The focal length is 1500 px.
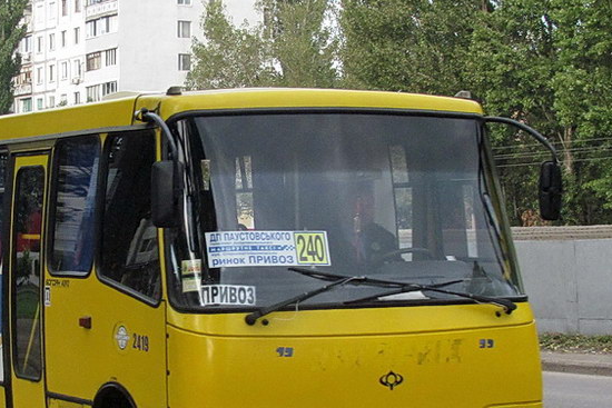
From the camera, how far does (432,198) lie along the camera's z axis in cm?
887

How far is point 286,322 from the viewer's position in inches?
321

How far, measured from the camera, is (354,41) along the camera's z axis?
5477cm

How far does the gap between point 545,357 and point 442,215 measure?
14.9 meters

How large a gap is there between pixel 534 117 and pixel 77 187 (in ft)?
146

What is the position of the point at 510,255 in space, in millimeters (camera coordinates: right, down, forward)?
(1222, 307, 9054)

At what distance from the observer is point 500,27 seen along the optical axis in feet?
171

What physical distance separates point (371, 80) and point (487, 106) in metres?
4.62

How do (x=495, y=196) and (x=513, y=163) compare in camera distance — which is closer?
(x=495, y=196)

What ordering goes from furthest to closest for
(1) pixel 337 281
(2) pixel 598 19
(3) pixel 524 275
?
1. (2) pixel 598 19
2. (3) pixel 524 275
3. (1) pixel 337 281

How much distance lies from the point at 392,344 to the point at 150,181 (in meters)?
1.64

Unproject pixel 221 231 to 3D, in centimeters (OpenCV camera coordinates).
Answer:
(-46, 15, 830)

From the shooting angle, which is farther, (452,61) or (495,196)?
(452,61)

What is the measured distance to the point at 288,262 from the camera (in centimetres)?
832

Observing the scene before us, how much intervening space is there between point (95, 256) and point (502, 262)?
251 cm

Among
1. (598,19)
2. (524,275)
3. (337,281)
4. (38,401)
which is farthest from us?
(598,19)

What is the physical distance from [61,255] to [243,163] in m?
1.90

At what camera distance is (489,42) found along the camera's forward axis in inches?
2054

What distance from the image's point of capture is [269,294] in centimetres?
819

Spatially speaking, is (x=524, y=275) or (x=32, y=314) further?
(x=524, y=275)

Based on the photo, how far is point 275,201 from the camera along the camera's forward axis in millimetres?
8461

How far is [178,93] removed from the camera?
866cm

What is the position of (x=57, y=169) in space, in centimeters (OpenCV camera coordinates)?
(-167, -23, 1005)
